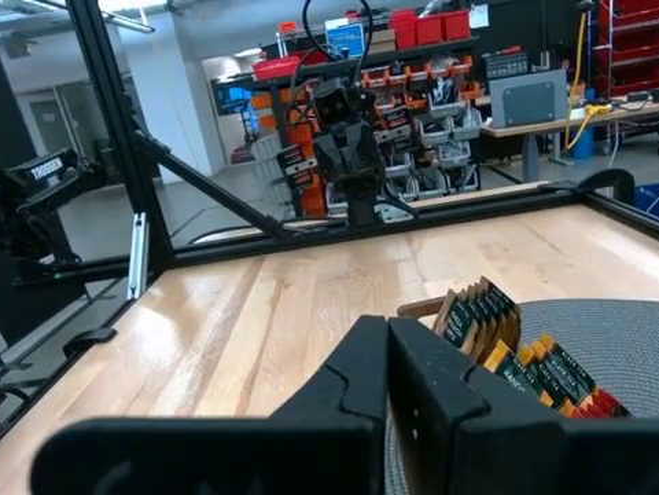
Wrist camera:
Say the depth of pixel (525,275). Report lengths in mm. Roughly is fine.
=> Pixel (525,275) sits about 526 mm away.
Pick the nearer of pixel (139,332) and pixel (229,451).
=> Pixel (229,451) is the nearer one.
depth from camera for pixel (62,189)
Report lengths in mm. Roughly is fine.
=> Depth: 789 mm.
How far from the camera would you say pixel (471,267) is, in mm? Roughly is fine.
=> Estimated at 574 mm.
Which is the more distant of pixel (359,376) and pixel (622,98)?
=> Probably pixel (622,98).
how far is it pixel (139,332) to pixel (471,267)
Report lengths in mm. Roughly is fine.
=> Roughly 430 mm in a straight line.
